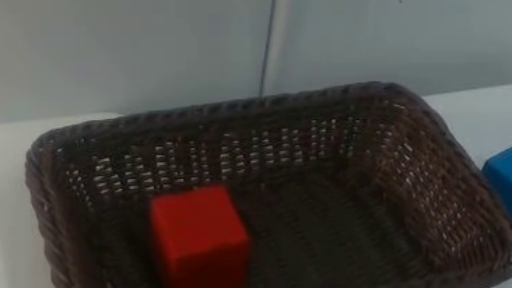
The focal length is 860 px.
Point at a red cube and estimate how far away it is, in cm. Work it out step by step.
Pixel: (202, 243)
Opposite edges: (156, 251), (247, 234)
Span in the image = sqrt((247 - 156)**2 + (251 - 234)**2) = 93 px
Physical span ~ 5.7 cm
Depth = focal length * physical span / span in the image = 860 * 5.7 / 93 = 52.7 cm
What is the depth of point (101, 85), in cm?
67.0
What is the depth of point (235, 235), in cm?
52.4
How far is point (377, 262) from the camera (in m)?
0.595
